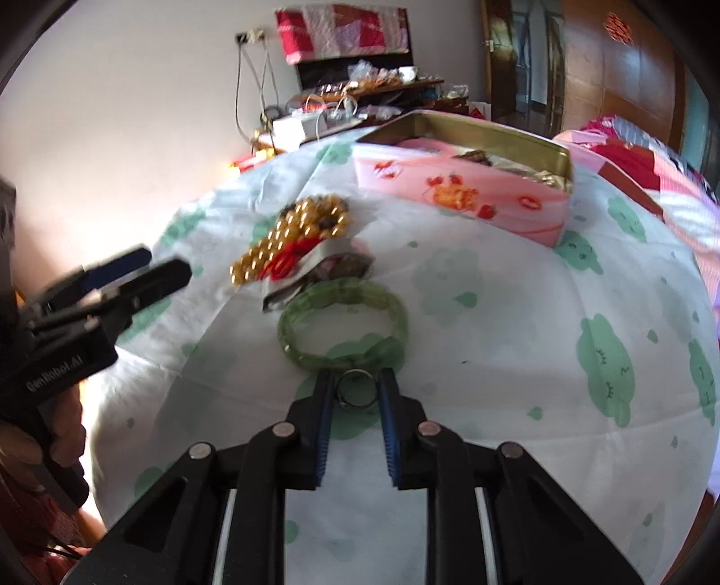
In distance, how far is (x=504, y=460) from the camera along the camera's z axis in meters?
0.060

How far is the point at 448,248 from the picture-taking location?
0.182 m

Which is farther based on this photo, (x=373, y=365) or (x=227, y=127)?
(x=227, y=127)

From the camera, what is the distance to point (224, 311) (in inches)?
6.81

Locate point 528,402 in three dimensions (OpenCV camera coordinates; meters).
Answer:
(0.085, 0.046, 0.107)

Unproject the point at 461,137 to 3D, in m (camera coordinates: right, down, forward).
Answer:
(0.138, -0.212, 0.277)

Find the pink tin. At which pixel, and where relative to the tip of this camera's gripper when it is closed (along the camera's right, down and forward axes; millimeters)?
(459, 189), offset (84, -129, 62)

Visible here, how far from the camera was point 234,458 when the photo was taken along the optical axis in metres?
0.069

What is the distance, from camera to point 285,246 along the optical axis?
19.9 cm

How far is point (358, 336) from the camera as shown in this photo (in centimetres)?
14.9

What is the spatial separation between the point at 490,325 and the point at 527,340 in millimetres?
24

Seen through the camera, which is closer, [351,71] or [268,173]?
[268,173]

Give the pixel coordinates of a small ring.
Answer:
[357,390]

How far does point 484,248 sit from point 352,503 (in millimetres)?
176

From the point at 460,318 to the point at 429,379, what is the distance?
0.135 ft

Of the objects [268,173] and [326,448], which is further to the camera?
[268,173]

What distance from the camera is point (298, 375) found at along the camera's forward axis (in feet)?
0.453

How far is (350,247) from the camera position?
159 mm

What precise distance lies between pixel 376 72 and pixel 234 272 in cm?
152.4
